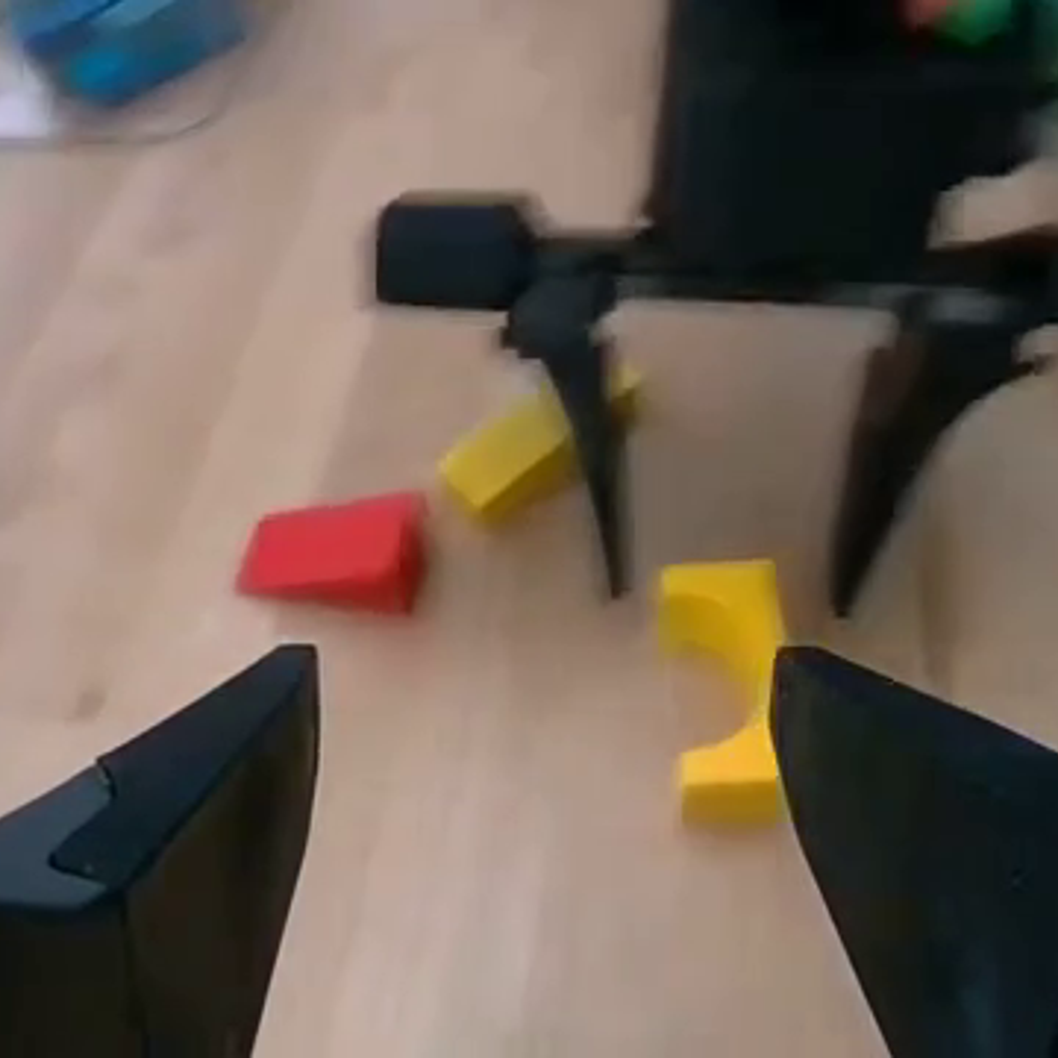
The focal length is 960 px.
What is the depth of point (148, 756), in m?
0.077
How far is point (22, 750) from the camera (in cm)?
28.5
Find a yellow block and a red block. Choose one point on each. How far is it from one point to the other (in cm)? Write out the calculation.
Yellow block: pixel (718, 606), depth ≈ 24.8 cm
Red block: pixel (339, 556), depth ≈ 28.6 cm
Gap across the image ≈ 10.4 cm
Depth gap = 28.6 - 24.8 = 3.8 cm
Straight-line distance = √(gap across the image² + depth gap²) = √(10.4² + 3.8²) = 11.1 cm
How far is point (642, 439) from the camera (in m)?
0.316
